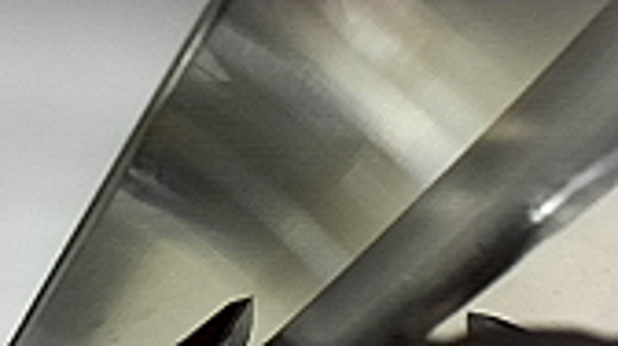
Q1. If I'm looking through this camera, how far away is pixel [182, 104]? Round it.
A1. 0.12 m

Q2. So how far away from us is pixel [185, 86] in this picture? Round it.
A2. 0.12 m

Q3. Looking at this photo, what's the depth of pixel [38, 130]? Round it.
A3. 0.12 m

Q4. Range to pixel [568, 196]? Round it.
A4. 0.13 m

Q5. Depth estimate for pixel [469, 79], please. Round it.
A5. 0.12 m

